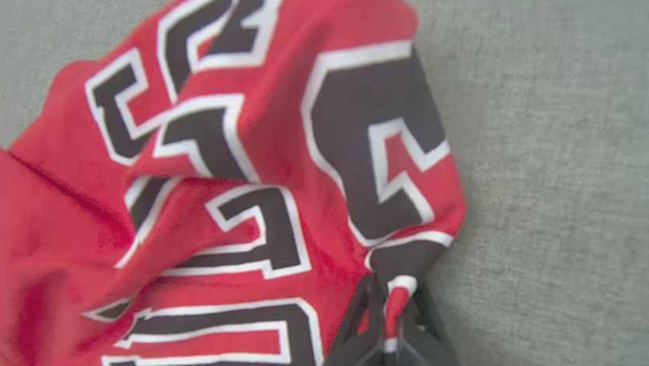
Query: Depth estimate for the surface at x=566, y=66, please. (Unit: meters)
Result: 0.075
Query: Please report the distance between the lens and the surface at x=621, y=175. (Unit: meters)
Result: 0.065
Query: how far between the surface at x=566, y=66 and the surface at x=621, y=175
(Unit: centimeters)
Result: 2.5
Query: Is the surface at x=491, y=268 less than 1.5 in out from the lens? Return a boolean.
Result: false
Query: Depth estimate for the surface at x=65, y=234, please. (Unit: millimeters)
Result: 120
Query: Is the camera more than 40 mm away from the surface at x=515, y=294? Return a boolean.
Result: true
